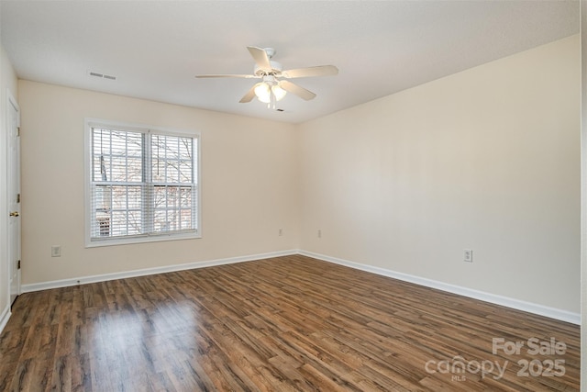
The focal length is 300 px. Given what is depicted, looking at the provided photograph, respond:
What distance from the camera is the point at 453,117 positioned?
3.54m

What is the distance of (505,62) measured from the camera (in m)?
3.07

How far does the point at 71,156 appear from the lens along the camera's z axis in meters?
3.92

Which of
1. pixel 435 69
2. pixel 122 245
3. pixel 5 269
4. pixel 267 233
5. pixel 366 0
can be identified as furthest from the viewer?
pixel 267 233

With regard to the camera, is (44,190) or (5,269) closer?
(5,269)

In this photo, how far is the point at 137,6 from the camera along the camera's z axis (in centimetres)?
223

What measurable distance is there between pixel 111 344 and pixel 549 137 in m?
4.20

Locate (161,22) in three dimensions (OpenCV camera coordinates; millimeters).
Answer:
(-1061, -1398, 2430)

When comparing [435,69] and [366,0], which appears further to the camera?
[435,69]

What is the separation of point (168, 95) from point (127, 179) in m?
1.33

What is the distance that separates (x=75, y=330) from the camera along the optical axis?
2576mm

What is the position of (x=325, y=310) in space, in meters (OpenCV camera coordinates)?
(0.32, 1.15, 3.01)

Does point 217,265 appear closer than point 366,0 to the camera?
No

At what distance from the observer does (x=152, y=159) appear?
457cm

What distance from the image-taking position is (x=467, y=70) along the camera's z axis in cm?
337

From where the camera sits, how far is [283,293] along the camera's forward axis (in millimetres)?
3561

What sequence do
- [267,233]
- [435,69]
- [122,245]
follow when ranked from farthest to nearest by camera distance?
[267,233]
[122,245]
[435,69]

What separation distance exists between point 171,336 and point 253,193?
10.8ft

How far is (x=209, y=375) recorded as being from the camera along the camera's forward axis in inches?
75.9

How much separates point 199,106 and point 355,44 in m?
2.89

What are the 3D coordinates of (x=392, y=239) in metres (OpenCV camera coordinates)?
(1.39, 0.61, 4.25)

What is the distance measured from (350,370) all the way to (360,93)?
3413mm

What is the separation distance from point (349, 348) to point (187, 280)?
2.65 metres
